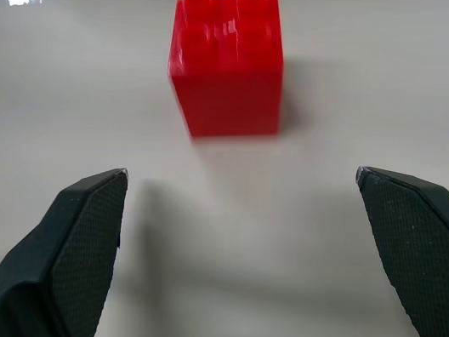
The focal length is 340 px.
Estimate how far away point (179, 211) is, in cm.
10.4
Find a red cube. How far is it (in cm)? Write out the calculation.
Pixel: (226, 60)
Edges: (169, 62), (282, 59)
Size in pixels = √((282 − 169)² + (62 − 59)²) = 113 px
True size ≈ 3.0 cm
Distance from the camera = focal length × true size ÷ size in pixels = 340 × 3.0 ÷ 113 = 9.0 cm
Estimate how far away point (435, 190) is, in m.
0.073
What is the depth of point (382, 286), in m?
0.082
